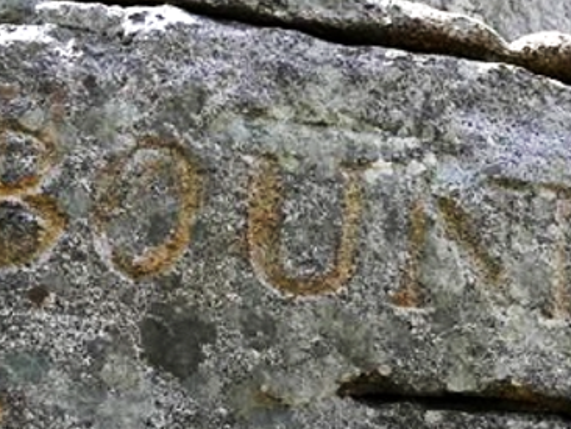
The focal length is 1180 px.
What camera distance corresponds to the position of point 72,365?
2049 millimetres

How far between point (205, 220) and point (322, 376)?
0.36 m

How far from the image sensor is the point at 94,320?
6.83 feet

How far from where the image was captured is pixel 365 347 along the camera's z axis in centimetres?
214

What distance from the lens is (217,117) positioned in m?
2.23

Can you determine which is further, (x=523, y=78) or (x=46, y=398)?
(x=523, y=78)

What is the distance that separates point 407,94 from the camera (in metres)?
2.33

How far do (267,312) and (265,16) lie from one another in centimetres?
60

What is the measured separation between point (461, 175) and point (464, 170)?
0.04 ft

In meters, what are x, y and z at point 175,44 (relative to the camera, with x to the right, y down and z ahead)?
(-0.20, -0.32, 2.26)

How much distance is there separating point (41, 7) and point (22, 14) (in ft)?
0.13

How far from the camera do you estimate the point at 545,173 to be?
7.66 feet

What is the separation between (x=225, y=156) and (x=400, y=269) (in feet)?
1.27

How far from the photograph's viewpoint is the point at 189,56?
7.39 ft

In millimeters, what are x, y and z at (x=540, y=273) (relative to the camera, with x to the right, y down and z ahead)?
(494, 114, 2264)

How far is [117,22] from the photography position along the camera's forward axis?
2.27 meters

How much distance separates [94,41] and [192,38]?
18 centimetres

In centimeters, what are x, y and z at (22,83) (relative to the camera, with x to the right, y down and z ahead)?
(-48, -24, 220)

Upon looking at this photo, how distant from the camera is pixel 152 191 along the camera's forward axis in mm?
2175
